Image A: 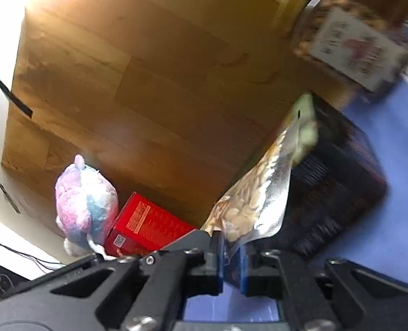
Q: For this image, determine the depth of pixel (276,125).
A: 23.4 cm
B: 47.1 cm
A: B: 47.1 cm
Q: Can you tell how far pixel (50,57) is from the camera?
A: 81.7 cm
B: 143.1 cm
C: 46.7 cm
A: C: 46.7 cm
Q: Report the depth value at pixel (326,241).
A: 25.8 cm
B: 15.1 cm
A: A: 25.8 cm
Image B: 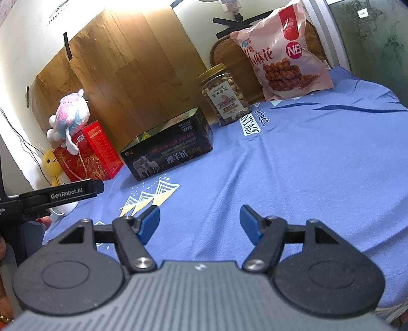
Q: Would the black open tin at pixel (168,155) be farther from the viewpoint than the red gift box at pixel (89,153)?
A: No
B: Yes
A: A: No
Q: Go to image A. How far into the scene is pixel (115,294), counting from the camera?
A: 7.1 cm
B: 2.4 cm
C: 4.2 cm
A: A: 7.1 cm
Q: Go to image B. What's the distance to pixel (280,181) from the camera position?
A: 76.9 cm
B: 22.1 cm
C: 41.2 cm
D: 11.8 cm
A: B: 22.1 cm
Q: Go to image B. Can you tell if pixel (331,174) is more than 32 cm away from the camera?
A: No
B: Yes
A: A: No
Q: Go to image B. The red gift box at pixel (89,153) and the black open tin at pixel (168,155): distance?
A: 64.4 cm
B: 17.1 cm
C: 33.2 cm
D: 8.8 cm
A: C: 33.2 cm
